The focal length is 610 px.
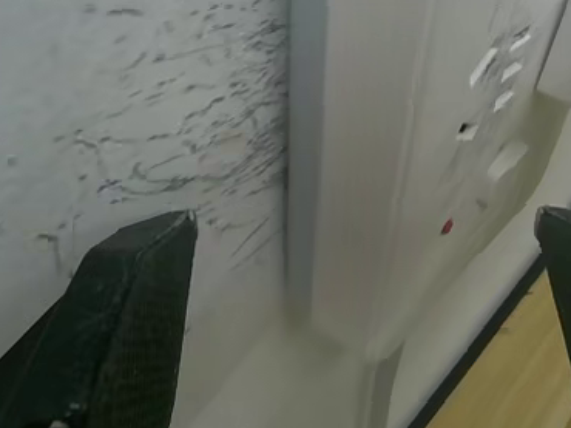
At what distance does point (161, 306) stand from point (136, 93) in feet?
0.10

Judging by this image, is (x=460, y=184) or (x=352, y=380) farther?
(x=352, y=380)

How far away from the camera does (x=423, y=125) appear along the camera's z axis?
0.347 feet

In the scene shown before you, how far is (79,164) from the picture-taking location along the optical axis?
8.9 cm

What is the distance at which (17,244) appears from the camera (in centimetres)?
8.8

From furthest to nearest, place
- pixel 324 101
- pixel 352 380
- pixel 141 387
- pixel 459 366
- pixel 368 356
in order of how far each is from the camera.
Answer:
pixel 459 366 → pixel 352 380 → pixel 368 356 → pixel 324 101 → pixel 141 387

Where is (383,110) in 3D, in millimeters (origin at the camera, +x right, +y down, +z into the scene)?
(17, -18, 102)

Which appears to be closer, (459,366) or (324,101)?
(324,101)

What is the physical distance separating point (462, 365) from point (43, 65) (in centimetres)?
32.0

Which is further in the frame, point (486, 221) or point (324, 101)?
point (486, 221)

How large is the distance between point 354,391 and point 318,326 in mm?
101

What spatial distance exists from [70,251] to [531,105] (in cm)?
10.8

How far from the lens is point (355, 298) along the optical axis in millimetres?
138

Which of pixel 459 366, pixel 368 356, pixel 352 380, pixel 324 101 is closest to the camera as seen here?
pixel 324 101

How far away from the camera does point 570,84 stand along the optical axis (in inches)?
5.08

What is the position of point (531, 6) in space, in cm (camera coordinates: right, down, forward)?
(4.7, -4.0, 11.1)

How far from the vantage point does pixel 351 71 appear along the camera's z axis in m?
0.10

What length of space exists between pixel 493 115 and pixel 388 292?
0.149 feet

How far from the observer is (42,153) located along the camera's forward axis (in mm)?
84

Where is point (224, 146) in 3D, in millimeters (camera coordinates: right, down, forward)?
(-11, -12, 108)

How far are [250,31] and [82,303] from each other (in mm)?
52

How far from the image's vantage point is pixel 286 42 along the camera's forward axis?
106mm

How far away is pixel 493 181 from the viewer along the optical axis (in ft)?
0.49
